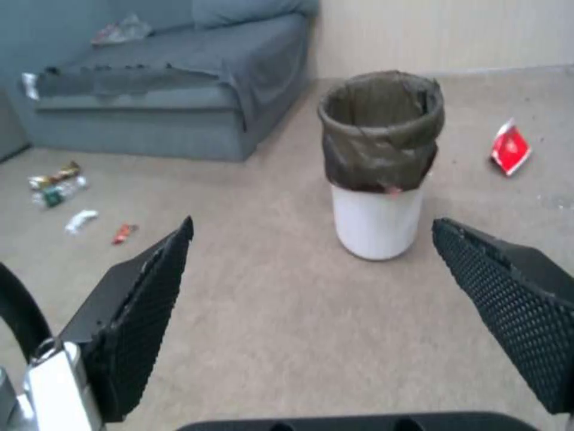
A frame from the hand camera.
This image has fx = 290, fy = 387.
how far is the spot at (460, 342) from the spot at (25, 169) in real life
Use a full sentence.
Measured point to point, the spot at (25, 169) and the spot at (460, 342) are 191 cm apart.
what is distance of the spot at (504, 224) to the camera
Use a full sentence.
Relative to the camera, the spot at (504, 224) sits at a depth of 70 cm.
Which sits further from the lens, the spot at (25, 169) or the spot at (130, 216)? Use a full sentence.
Checking the spot at (130, 216) against the spot at (25, 169), the farther from the camera turns out to be the spot at (25, 169).
